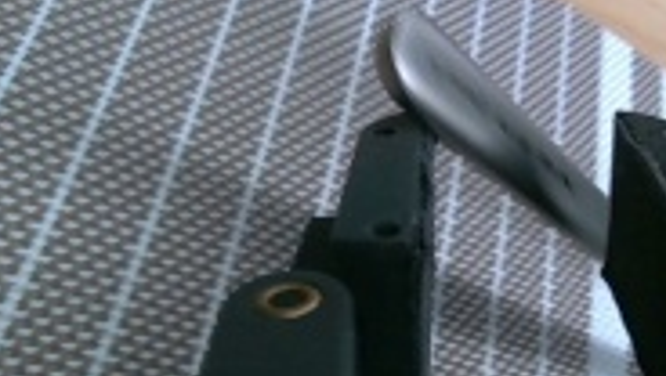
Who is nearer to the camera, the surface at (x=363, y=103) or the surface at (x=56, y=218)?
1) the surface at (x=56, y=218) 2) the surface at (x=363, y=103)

1

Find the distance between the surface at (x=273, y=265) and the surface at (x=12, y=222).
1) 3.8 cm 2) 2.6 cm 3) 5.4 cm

1

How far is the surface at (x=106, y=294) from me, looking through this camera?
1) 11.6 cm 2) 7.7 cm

1

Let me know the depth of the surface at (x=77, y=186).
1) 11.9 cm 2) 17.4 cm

1

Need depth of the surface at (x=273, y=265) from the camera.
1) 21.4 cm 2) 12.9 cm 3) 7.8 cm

2

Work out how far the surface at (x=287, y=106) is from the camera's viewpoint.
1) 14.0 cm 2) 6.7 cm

1

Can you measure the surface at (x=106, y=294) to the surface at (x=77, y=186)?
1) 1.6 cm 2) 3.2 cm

1

